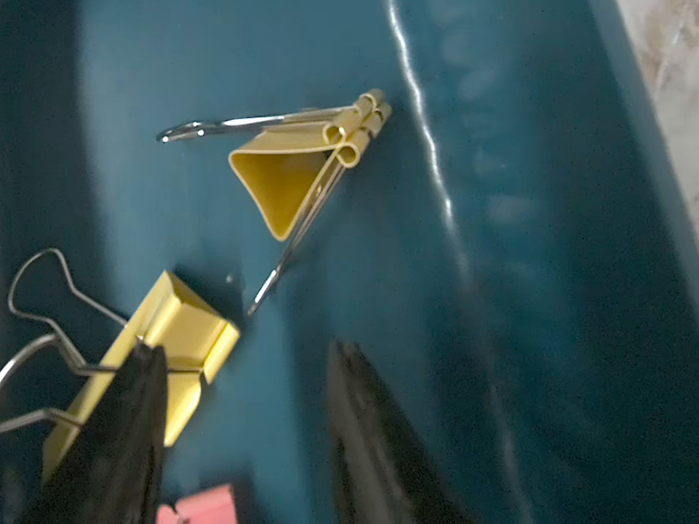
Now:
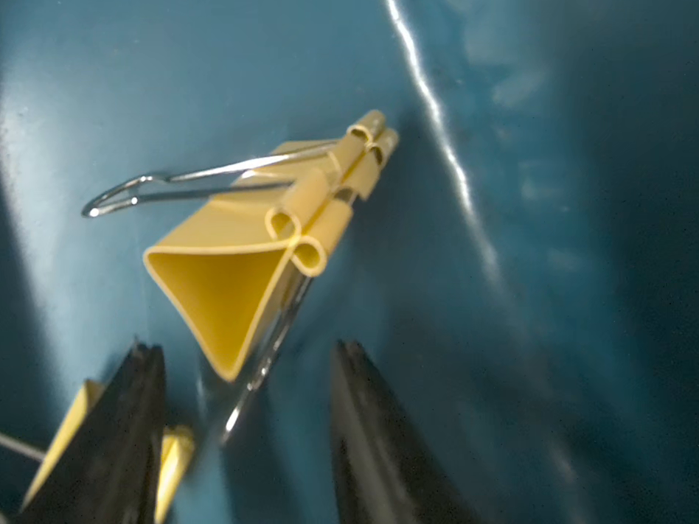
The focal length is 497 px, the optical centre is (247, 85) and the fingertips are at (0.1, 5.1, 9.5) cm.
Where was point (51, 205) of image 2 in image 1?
[120, 137]
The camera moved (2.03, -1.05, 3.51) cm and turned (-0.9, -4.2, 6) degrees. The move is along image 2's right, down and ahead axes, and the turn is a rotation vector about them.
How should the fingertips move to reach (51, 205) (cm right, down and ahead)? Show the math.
Same point in image 1: (120, 137)
Lens distortion: small
Without the rotation = (120, 137) rotated by (0.9, 4.2, -6) degrees = (164, 139)
Disparity in x = 164 − 51 = 113 px
Pixels from centre = 164 − 247 = -83 px
Depth = (focal length × move right − pixels from centre × move ahead) / disparity = (497 × 2.03 − (-83) × 3.51) / 113 = (1008.91 − (-291.33)) / 113 = 1300.24 / 113 = 11.5 cm
Right of the camera ≈ -4.5 cm
Down from the camera ≈ 2.6 cm
From the fingertips = (right, down, depth) − fingertips = (-4.5, 2.6, 11.5) − (0.1, 5.1, 9.5) = (-4.6, -2.5, 2.0) cm
Between the fingers? no
